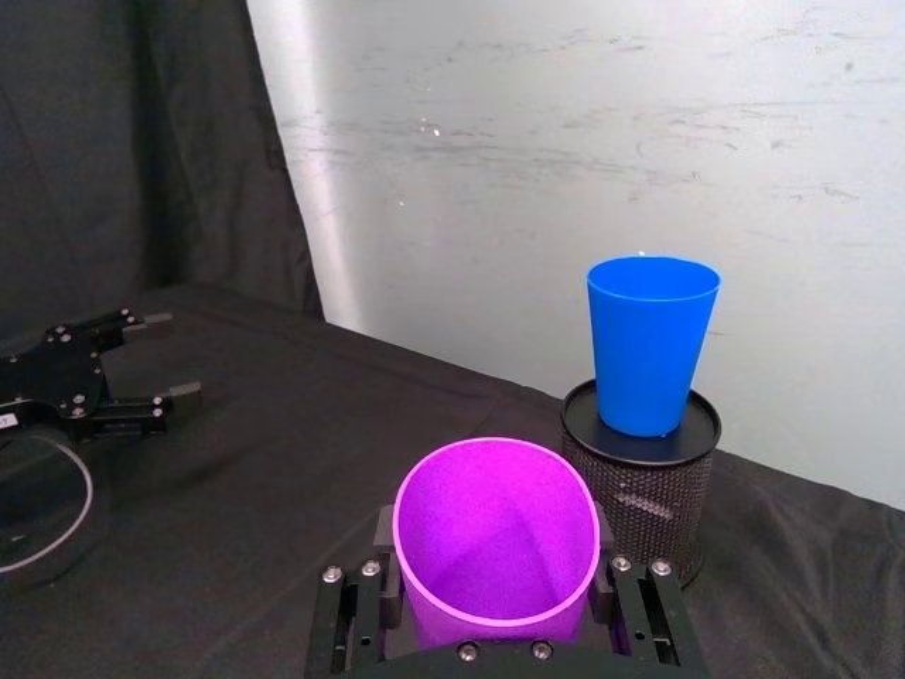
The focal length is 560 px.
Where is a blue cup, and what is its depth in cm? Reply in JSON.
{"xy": [652, 303], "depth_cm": 24.9}
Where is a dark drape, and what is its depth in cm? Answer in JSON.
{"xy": [146, 177], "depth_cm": 78.9}
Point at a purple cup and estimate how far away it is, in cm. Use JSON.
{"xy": [495, 517], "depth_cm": 16.6}
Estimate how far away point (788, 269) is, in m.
0.61
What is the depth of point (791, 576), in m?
0.32
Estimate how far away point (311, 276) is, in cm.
99.7
